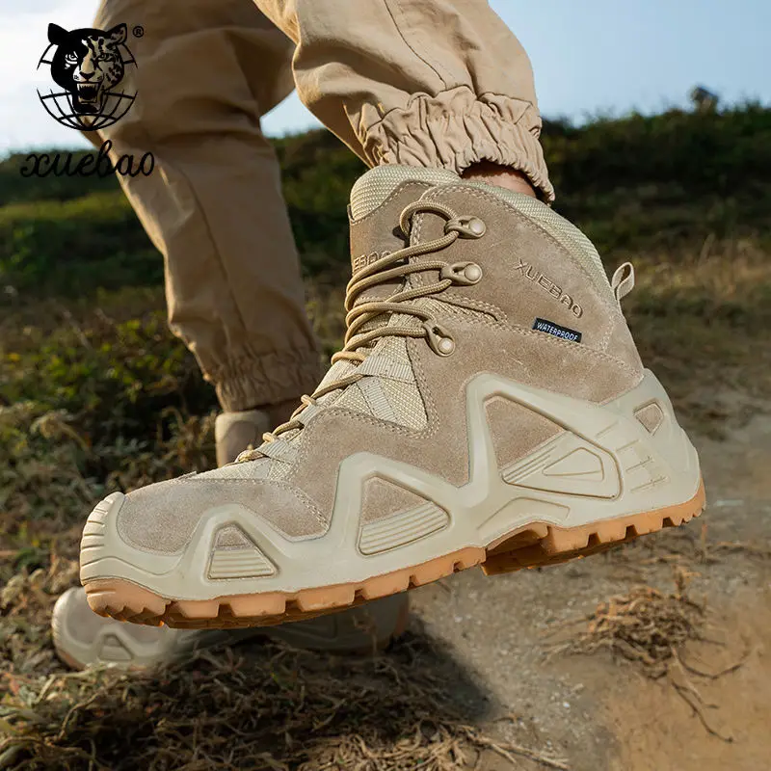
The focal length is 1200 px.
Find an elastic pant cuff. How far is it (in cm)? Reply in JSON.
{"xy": [459, 134], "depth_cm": 59.6}
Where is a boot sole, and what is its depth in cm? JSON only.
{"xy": [423, 541], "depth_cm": 58.3}
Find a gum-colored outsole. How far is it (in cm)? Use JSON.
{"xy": [336, 598], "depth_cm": 56.5}
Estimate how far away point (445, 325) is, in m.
0.605
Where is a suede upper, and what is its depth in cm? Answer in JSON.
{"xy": [419, 373], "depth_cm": 60.4}
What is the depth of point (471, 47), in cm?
59.6
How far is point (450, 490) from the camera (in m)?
0.592
